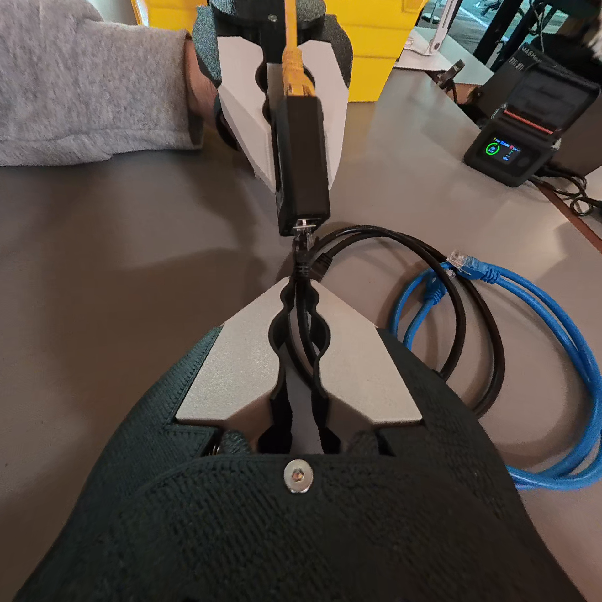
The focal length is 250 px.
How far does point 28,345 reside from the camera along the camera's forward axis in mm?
145

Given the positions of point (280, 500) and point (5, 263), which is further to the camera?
point (5, 263)

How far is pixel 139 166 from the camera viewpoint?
0.747 feet

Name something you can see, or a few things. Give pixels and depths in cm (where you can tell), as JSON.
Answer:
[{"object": "black cord", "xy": [440, 270]}, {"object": "desk", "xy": [130, 244], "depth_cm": 18.8}, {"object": "yellow cord", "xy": [294, 73]}, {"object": "blue cord", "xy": [556, 326]}, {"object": "black switch", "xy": [301, 163], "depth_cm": 11.3}]

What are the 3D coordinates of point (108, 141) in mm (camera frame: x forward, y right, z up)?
(213, -162, 134)

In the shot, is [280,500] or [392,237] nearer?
[280,500]

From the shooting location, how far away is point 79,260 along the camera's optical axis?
0.575 feet

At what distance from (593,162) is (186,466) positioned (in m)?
0.56

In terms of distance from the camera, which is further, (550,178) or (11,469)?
(550,178)

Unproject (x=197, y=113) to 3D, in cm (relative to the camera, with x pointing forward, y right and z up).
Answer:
(22.7, -9.3, 16.9)

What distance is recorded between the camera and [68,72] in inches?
7.12

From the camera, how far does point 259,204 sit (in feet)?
0.75

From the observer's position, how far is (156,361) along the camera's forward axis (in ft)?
0.50

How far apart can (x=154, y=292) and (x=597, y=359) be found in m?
0.34

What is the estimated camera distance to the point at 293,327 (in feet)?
0.58

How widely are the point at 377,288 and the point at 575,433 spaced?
0.16m

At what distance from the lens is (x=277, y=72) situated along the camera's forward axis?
0.15m

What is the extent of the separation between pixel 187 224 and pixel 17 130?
0.13 m
